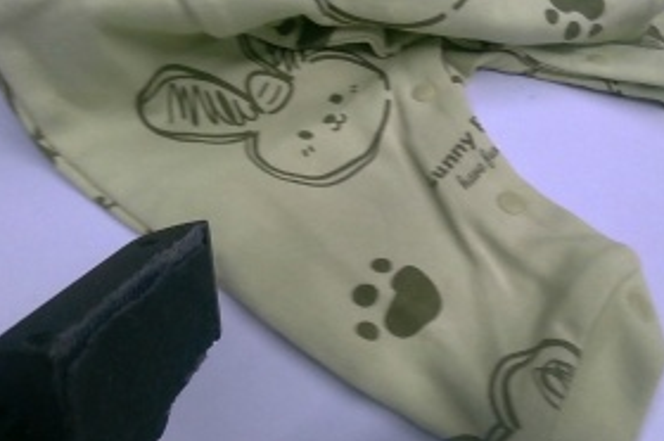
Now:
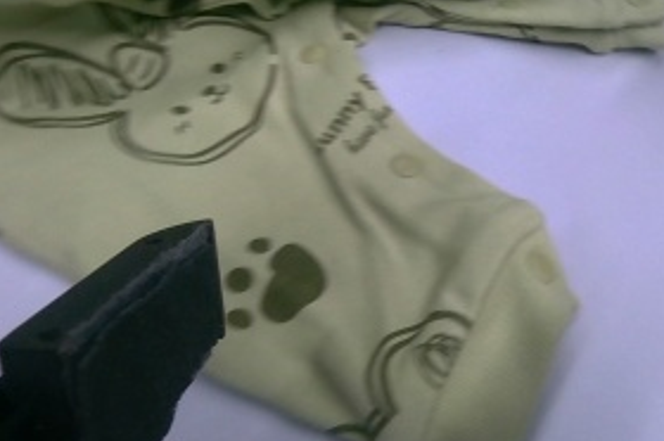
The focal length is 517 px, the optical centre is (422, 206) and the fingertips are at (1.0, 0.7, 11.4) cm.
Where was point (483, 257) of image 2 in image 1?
[589, 293]
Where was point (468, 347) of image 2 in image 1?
[579, 373]
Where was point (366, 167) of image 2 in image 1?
[476, 201]
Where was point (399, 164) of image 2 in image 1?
[504, 201]
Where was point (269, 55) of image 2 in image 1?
[384, 91]
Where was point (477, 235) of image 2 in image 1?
[583, 273]
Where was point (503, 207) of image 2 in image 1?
[605, 249]
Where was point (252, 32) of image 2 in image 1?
[367, 67]
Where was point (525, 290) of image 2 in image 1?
[627, 326]
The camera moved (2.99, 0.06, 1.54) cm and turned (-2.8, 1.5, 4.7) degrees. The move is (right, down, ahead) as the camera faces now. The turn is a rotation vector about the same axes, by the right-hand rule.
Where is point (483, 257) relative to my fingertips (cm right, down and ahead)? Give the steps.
In image 1: (589, 293)
Lens distortion: small
With the camera's turn undone = (589, 293) rotated by (2.8, -1.5, -4.7) degrees = (579, 253)
Parallax in x = 579 - 483 = 96 px
Pixels from centre = 579 - 422 = 157 px
Depth = (focal length * move right - pixels from centre * move ahead) / parallax = (517 * 2.99 - 157 * 1.54) / 96 = (1545.83 - 241.78) / 96 = 1304.05 / 96 = 13.6 cm
Right of the camera = (x - centre x) * depth / focal length = (483 - 422) * 13.6 / 517 = 1.6 cm
Down from the camera = (y - centre y) * depth / focal length = (257 - 206) * 13.6 / 517 = 1.3 cm
From the fingertips = (right, down, depth) - fingertips = (1.6, 1.3, 13.6) - (1.0, 0.7, 11.4) = (0.6, 0.6, 2.2) cm
Between the fingers? no
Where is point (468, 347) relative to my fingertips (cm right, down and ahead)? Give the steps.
In image 1: (579, 373)
Lens distortion: small
With the camera's turn undone = (579, 373) rotated by (2.8, -1.5, -4.7) degrees = (574, 332)
Parallax in x = 574 - 468 = 106 px
Pixels from centre = 574 - 422 = 152 px
Depth = (focal length * move right - pixels from centre * move ahead) / parallax = (517 * 2.99 - 152 * 1.54) / 106 = (1545.83 - 234.08) / 106 = 1311.75 / 106 = 12.4 cm
Right of the camera = (x - centre x) * depth / focal length = (468 - 422) * 12.4 / 517 = 1.1 cm
Down from the camera = (y - centre y) * depth / focal length = (347 - 206) * 12.4 / 517 = 3.4 cm
From the fingertips = (right, down, depth) - fingertips = (1.1, 3.4, 12.4) - (1.0, 0.7, 11.4) = (0.1, 2.7, 1.0) cm
Between the fingers? no
